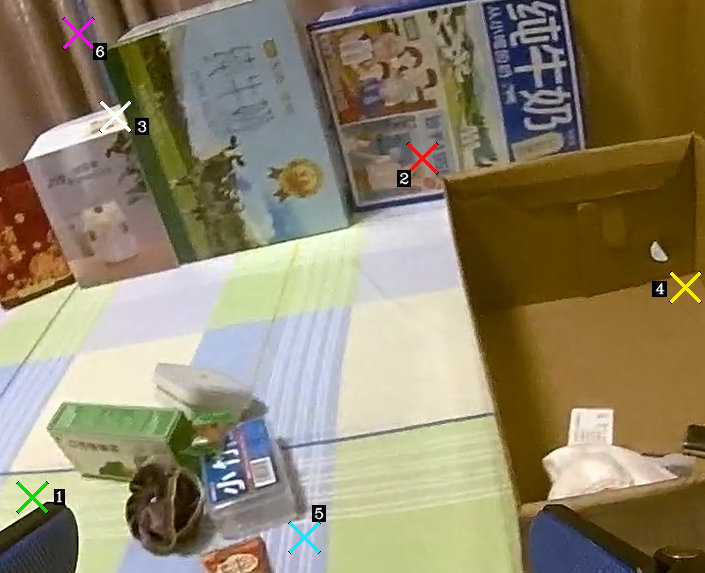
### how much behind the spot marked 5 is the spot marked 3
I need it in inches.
approx. 12 inches

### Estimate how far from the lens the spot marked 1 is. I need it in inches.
approx. 20 inches

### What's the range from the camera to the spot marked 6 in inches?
approx. 58 inches

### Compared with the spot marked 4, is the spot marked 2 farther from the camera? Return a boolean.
true

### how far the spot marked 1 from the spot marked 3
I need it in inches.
approx. 17 inches

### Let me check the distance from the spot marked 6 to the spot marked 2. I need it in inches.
approx. 44 inches

